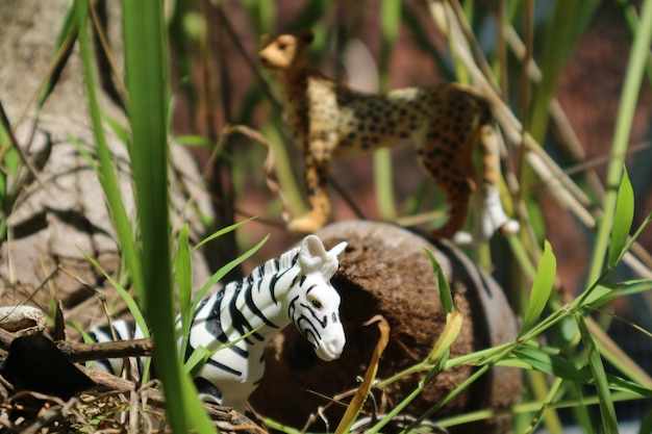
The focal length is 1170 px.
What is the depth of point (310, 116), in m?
0.383
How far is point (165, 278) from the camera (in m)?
0.218
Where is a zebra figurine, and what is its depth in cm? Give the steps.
Location: (259, 318)
Opposite edges: (116, 373), (345, 246)
Span in the image = √((345 − 116)² + (373 − 246)²) = 262 px
True span ≈ 6.9 cm
Distance = focal length × true span ÷ span in the image = 1170 × 6.9 ÷ 262 = 30.8 cm
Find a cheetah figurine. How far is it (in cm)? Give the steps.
Location: (390, 126)
Opposite edges: (260, 61), (519, 226)
Span in the image = √((519 − 260)² + (226 − 61)²) = 307 px
True span ≈ 9.9 cm
Distance = focal length × true span ÷ span in the image = 1170 × 9.9 ÷ 307 = 37.7 cm
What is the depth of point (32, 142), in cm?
39.6
